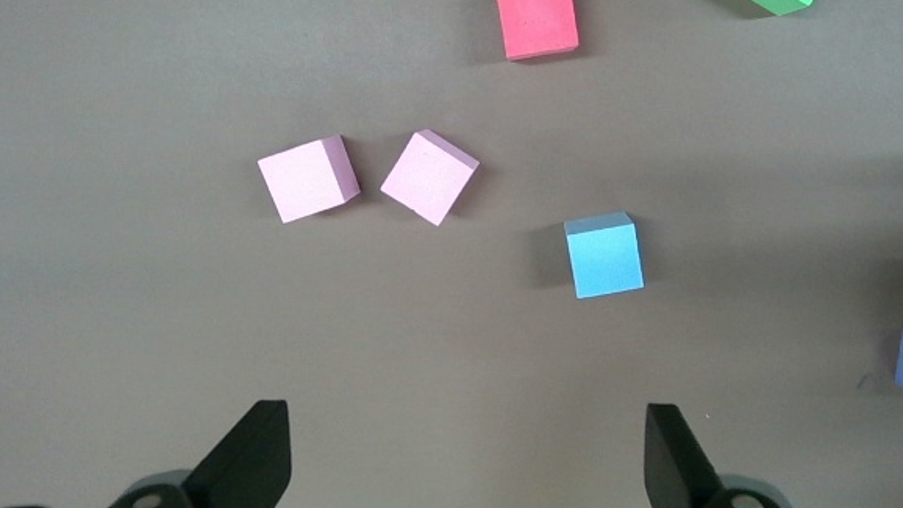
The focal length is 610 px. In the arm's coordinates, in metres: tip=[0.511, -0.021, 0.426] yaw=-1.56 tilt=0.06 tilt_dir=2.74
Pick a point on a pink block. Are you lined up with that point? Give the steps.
Pink block: pixel (536, 7)
Going straight down, the gripper lands at: (505, 209)
Error right in the image ~ 0.030 m
Error up in the image ~ 0.179 m
Image right, in the arm's axes = (cos(yaw), sin(yaw)) = (cos(-1.56), sin(-1.56)) = (0.011, -1.000)
Image up, in the arm's axes = (-sin(yaw), cos(yaw)) = (1.000, 0.011)
Move = error right * image right + error up * image up = 0.030 * (0.011, -1.000) + 0.179 * (1.000, 0.011) = (0.179, -0.028) m
New position = tip + move = (0.511, -0.021) + (0.179, -0.028) = (0.690, -0.049) m
Distance to move = sqrt(0.179**2 + (-0.028)**2) = 0.181 m
Lined up (within 0.02 m)? 0.181 >= 0.02, so no
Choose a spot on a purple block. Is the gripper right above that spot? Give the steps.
Purple block: pixel (310, 178)
Going straight down, the gripper lands at: (505, 209)
Error right in the image ~ -0.170 m
Error up in the image ~ 0.039 m
Image right, in the arm's axes = (cos(yaw), sin(yaw)) = (cos(-1.56), sin(-1.56)) = (0.011, -1.000)
Image up, in the arm's axes = (-sin(yaw), cos(yaw)) = (1.000, 0.011)
Move = error right * image right + error up * image up = -0.170 * (0.011, -1.000) + 0.039 * (1.000, 0.011) = (0.037, 0.170) m
New position = tip + move = (0.511, -0.021) + (0.037, 0.170) = (0.548, 0.149) m
Distance to move = sqrt(0.037**2 + 0.170**2) = 0.174 m
Lined up (within 0.02 m)? 0.174 >= 0.02, so no
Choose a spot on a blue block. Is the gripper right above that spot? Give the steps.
Blue block: pixel (602, 243)
Going straight down, the gripper lands at: (505, 209)
Error right in the image ~ 0.086 m
Error up in the image ~ -0.023 m
Image right, in the arm's axes = (cos(yaw), sin(yaw)) = (cos(-1.56), sin(-1.56)) = (0.011, -1.000)
Image up, in the arm's axes = (-sin(yaw), cos(yaw)) = (1.000, 0.011)
Move = error right * image right + error up * image up = 0.086 * (0.011, -1.000) + (-0.023) * (1.000, 0.011) = (-0.022, -0.086) m
New position = tip + move = (0.511, -0.021) + (-0.022, -0.086) = (0.489, -0.107) m
Distance to move = sqrt((-0.022)**2 + (-0.086)**2) = 0.089 m
Lined up (within 0.02 m)? 0.089 >= 0.02, so no
